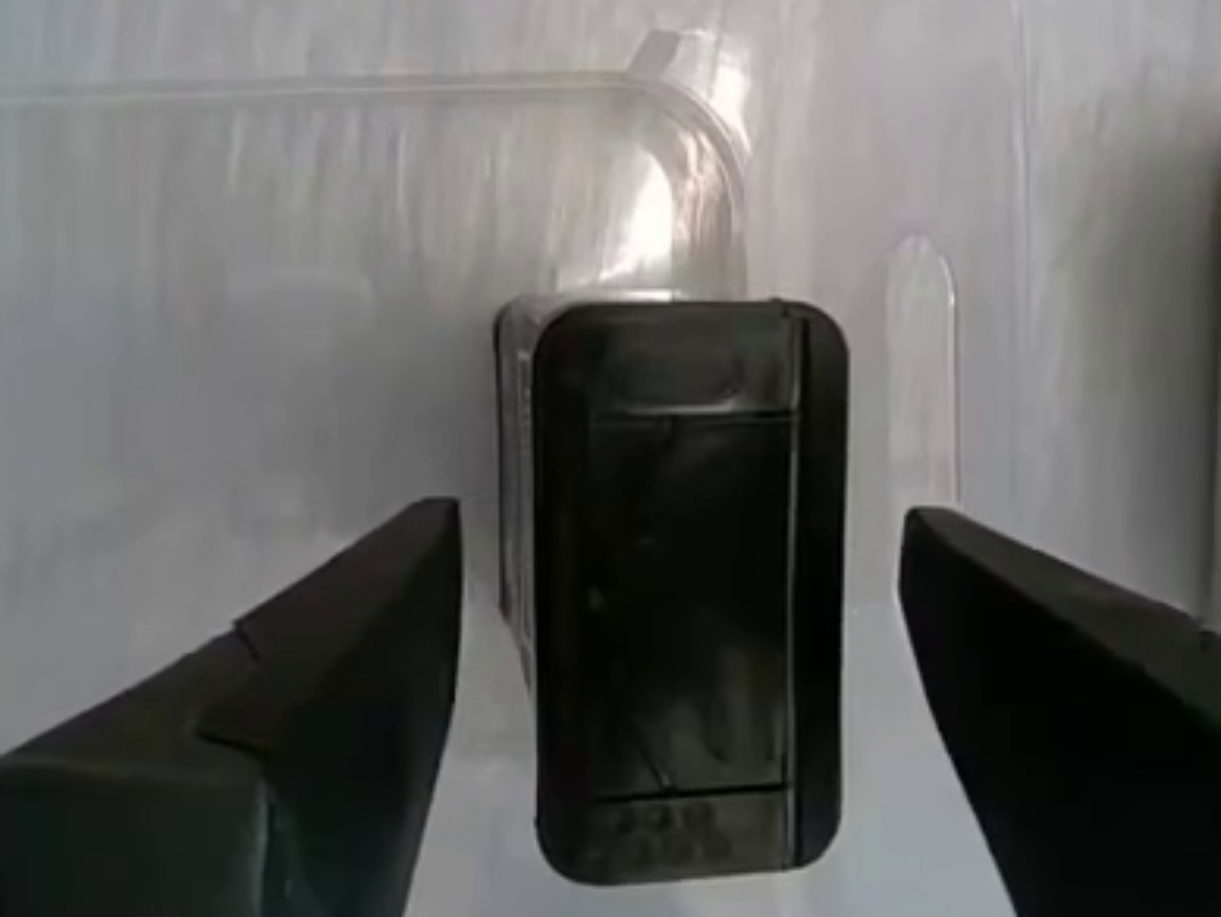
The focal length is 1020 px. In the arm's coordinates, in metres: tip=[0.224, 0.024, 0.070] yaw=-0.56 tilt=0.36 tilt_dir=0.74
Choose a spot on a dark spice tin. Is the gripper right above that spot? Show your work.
Dark spice tin: at (682, 582)
Spot straight below the gripper: (685, 543)
Offset right in the picture ~ -0.003 m
Offset up in the picture ~ -0.002 m
Picture right, in the arm's axes = (cos(yaw), sin(yaw)) = (cos(-0.56), sin(-0.56)) = (0.847, -0.531)
Picture up, in the arm's axes = (-sin(yaw), cos(yaw)) = (0.531, 0.847)
Move = offset right * picture right + offset up * picture up = -0.003 * (0.847, -0.531) + (-0.002) * (0.531, 0.847) = (-0.004, 0.000) m
Target = tip + move = (0.224, 0.024) + (-0.004, 0.000) = (0.220, 0.024) m
Length of the move = sqrt((-0.004)**2 + 0.000**2) = 0.004 m
Lined up (within 0.02 m)? 0.004 < 0.02, so yes
